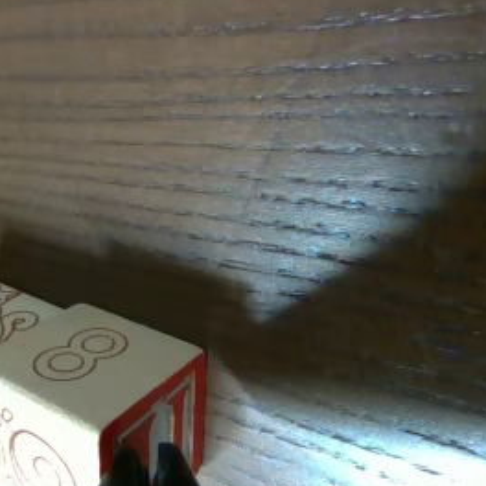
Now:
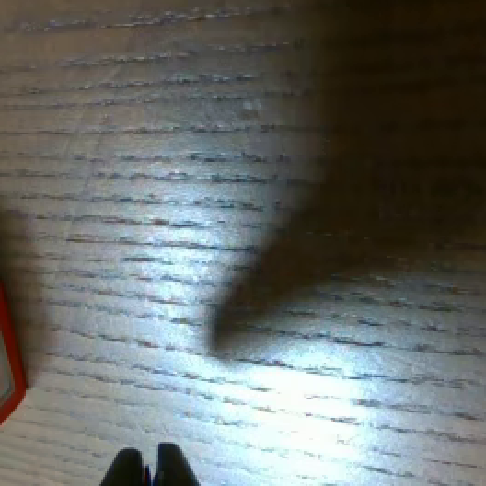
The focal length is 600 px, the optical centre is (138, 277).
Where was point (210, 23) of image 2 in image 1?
[416, 25]
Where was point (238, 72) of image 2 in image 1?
[445, 85]
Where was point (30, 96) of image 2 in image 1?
[196, 105]
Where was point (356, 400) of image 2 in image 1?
out of view
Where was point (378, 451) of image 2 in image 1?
out of view
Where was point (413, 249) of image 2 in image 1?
out of view
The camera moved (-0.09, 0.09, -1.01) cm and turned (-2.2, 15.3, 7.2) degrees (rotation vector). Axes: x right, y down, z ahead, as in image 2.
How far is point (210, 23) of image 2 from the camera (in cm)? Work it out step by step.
In image 1: (416, 25)
Lens distortion: small
Corrected for the turn = (416, 25) rotated by (2.2, -15.3, -7.2) degrees = (210, -4)
Disparity in y = -4 - 23 = -27 px
Pixels from centre = -4 - 277 = -281 px
Depth = (focal length * move down - pixels from centre * move ahead) / disparity = (600 * 0.09 - (-281) * (-1.01)) / (-27) = (54 - 283.81) / (-27) = -229.81 / (-27) = 8.5 cm
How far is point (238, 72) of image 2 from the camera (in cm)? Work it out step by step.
In image 1: (445, 85)
Lens distortion: small
Corrected for the turn = (445, 85) rotated by (2.2, -15.3, -7.2) degrees = (241, 52)
Disparity in y = 52 - 72 = -20 px
Pixels from centre = 52 - 277 = -225 px
Depth = (focal length * move down - pixels from centre * move ahead) / disparity = (600 * 0.09 - (-225) * (-1.01)) / (-20) = (54 - 227.25) / (-20) = -173.25 / (-20) = 8.7 cm
